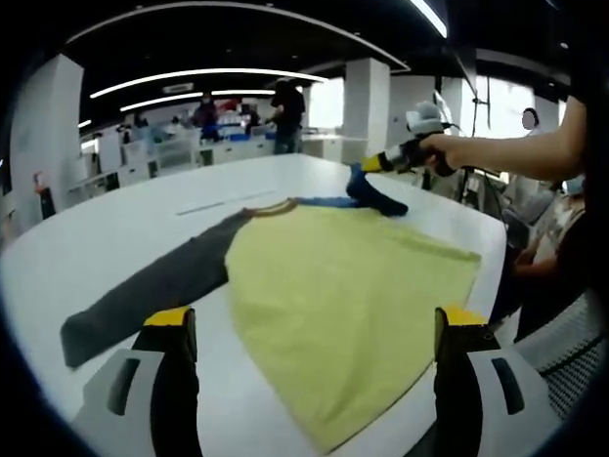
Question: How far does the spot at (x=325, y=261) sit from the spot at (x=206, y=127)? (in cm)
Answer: The distance is about 361.3 cm.

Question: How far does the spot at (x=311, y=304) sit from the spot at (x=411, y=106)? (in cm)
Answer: The distance is about 531.9 cm.

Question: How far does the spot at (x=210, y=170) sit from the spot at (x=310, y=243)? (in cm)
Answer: The distance is about 74.4 cm.

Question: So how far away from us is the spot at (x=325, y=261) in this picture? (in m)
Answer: It's roughly 0.298 m from the lens.

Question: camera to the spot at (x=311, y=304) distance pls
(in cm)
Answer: Close to 22.7 cm.

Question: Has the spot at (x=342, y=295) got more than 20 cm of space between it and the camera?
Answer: Yes.

